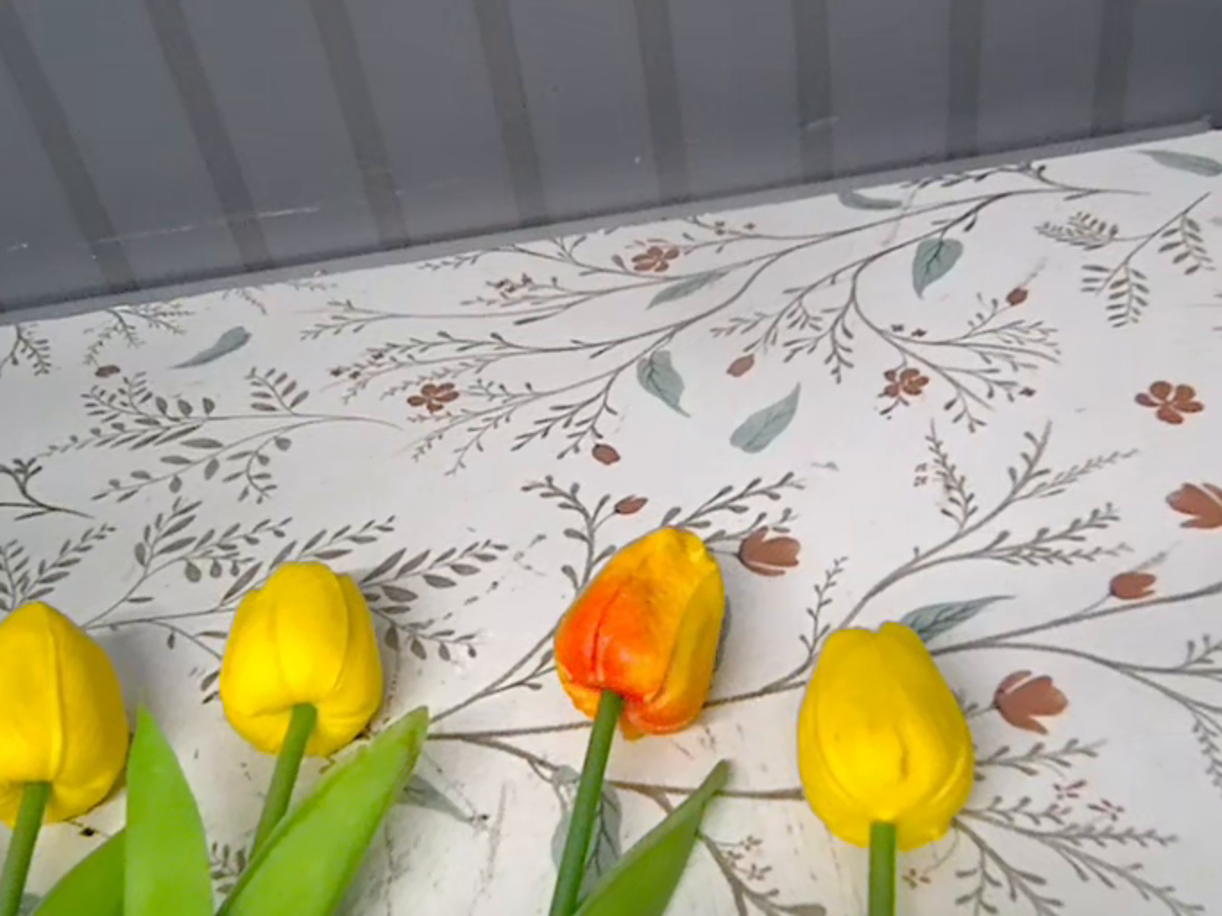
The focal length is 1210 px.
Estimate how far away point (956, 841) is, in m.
0.23
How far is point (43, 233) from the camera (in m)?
0.45
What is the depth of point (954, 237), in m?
0.39
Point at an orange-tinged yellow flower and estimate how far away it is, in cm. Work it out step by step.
Location: (650, 614)
Edge pixels: (622, 712), (662, 529)
Size in the image = sqrt((662 - 622)^2 + (712 - 529)^2) = 187 px
Physical size: about 3.9 cm
Distance from the camera = focal length * physical size / size in the image = 1210 * 3.9 / 187 = 25.2 cm
